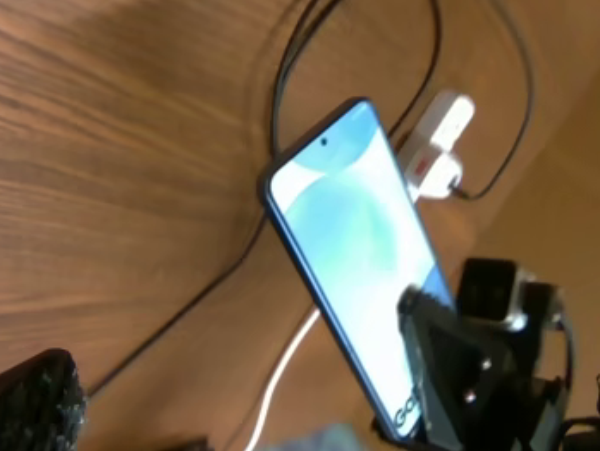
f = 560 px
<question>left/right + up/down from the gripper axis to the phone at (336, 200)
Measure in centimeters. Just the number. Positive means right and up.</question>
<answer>[-1, -4]</answer>
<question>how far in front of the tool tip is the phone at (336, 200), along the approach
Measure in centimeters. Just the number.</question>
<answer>15</answer>
